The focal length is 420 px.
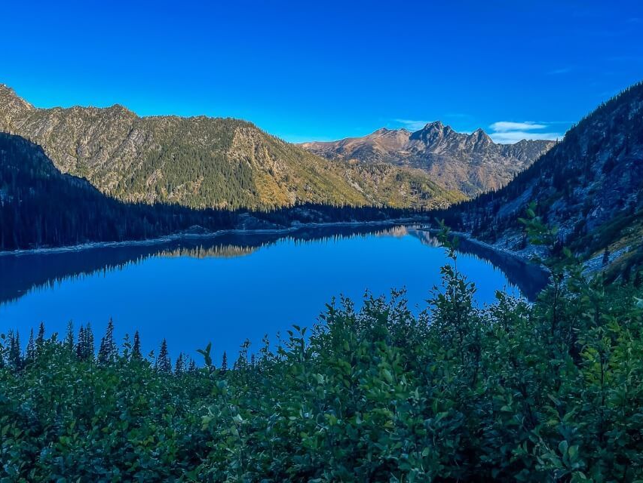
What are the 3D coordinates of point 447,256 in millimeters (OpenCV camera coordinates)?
(2370, 285, 8063)

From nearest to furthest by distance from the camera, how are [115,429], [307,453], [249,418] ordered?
[307,453] → [249,418] → [115,429]

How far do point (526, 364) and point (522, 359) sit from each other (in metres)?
0.18

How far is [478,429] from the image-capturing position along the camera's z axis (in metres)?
6.23

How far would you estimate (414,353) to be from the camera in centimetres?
880

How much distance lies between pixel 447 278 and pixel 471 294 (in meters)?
0.53

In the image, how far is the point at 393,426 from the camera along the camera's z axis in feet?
15.4

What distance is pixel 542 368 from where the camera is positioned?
6.18 m

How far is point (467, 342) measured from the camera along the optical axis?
7.77 metres

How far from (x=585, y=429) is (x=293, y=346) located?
619 cm

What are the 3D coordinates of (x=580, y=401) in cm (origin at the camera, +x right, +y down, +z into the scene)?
(319, 197, 531)

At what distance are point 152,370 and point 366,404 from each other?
69.6 feet

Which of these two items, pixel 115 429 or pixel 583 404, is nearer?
pixel 583 404

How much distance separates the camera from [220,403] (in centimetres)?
676

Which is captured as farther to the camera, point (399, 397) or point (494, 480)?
point (494, 480)

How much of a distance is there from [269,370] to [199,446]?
9655mm

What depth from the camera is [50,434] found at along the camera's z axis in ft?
37.0

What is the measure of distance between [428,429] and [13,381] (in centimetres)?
1444

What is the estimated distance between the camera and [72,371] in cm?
1331

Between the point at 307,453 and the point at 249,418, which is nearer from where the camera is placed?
the point at 307,453

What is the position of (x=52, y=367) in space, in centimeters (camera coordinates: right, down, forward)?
(-919, 432, 1429)

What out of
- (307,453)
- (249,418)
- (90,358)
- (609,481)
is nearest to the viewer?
(609,481)

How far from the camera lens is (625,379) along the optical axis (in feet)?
16.4
